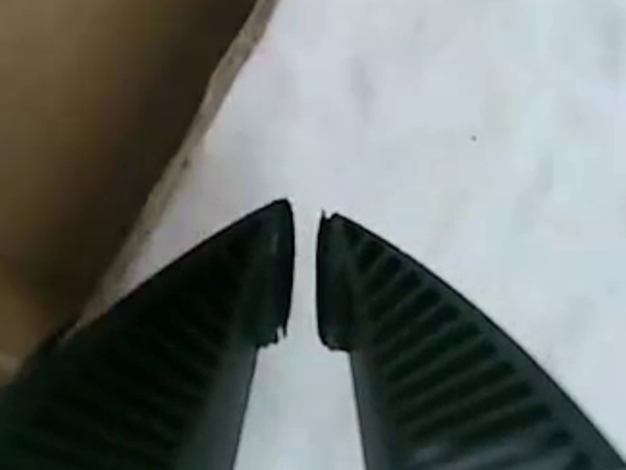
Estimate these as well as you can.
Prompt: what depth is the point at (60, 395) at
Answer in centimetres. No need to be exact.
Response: Close to 10 cm.

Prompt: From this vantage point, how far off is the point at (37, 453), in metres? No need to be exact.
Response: Depth: 0.09 m.

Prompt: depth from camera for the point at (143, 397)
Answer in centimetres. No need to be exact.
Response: That's 10 cm.

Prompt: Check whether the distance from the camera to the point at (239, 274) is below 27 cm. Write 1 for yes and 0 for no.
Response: 1

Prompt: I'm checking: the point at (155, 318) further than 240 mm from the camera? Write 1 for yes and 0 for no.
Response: 0

